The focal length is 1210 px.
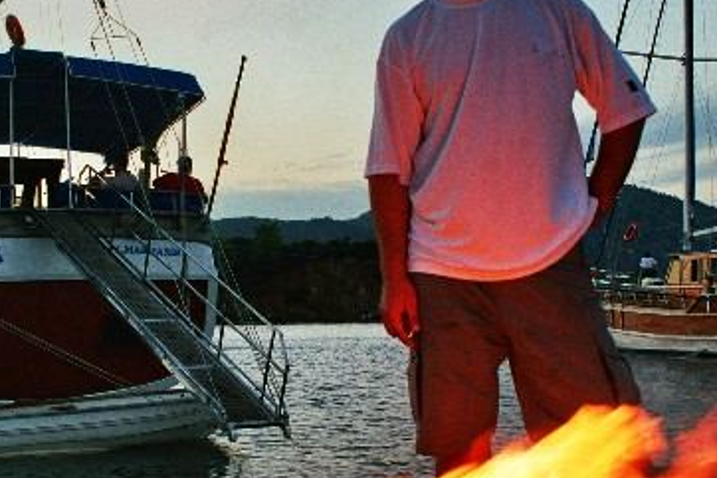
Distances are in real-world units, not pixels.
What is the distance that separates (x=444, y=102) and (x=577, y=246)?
62cm

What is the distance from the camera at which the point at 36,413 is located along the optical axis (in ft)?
54.7

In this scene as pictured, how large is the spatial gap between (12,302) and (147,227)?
2527 millimetres

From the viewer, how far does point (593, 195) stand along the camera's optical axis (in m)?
4.04

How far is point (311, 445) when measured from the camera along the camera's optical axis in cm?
2027

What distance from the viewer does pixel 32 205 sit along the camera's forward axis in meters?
20.4

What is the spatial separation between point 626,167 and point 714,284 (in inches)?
1574

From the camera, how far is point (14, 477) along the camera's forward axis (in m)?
15.7

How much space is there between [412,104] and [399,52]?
17 cm

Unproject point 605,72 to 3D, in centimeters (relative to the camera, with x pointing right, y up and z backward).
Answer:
(79, 54, -398)

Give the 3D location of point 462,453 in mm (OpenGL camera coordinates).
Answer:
(325, -672, -3787)

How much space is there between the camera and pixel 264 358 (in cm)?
1673

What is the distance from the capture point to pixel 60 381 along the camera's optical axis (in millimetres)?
19253

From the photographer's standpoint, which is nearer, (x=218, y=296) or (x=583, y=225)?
(x=583, y=225)

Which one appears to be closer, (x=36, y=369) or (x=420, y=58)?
(x=420, y=58)

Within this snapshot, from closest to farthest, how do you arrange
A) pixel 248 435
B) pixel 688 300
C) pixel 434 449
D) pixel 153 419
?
pixel 434 449 < pixel 153 419 < pixel 248 435 < pixel 688 300

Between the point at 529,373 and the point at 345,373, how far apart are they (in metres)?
38.1

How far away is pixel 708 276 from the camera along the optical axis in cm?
4304

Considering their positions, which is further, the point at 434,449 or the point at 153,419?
the point at 153,419

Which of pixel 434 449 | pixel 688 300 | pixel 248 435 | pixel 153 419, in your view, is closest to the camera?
pixel 434 449

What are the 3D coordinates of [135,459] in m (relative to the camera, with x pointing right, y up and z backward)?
(-3.23, -3.18, -17.26)

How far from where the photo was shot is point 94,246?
18.8 m

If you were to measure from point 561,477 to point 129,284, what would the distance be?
49.2 ft
